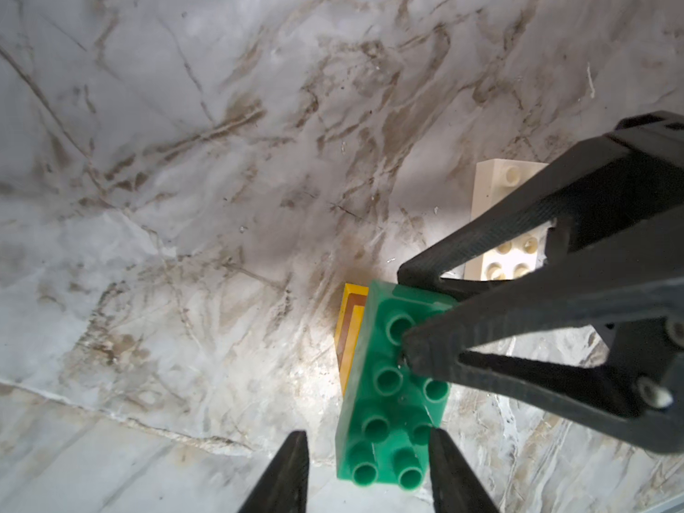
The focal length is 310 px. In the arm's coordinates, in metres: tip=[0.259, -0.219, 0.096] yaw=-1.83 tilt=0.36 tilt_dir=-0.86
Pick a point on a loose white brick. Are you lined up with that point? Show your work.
Loose white brick: at (488, 188)
Where the gripper would land: (368, 436)
Gap right in the image ≈ 0.076 m
Gap up in the image ≈ 0.077 m
Image right, in the arm's axes = (cos(yaw), sin(yaw)) = (cos(-1.83), sin(-1.83)) = (-0.256, -0.967)
Image up, in the arm's axes = (-sin(yaw), cos(yaw)) = (0.967, -0.256)
Move = gap right × image right + gap up × image up = 0.076 × (-0.256, -0.967) + 0.077 × (0.967, -0.256) = (0.055, -0.093) m
Target = tip + move = (0.259, -0.219) + (0.055, -0.093) = (0.314, -0.312) m
Distance to move = √(0.055² + (-0.093)²) = 0.108 m
Lined up (within 0.02 m)? 0.108 ≥ 0.02, so no
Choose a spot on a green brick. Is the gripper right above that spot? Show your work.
Green brick: at (393, 389)
Where the gripper would land: (368, 436)
Gap right in the image ≈ 0.007 m
Gap up in the image ≈ 0.015 m
Image right, in the arm's axes = (cos(yaw), sin(yaw)) = (cos(-1.83), sin(-1.83)) = (-0.256, -0.967)
Image up, in the arm's axes = (-sin(yaw), cos(yaw)) = (0.967, -0.256)
Move = gap right × image right + gap up × image up = 0.007 × (-0.256, -0.967) + 0.015 × (0.967, -0.256) = (0.013, -0.011) m
Target = tip + move = (0.259, -0.219) + (0.013, -0.011) = (0.272, -0.230) m
Distance to move = √(0.013² + (-0.011)²) = 0.017 m
Lined up (within 0.02 m)? 0.017 < 0.02, so yes
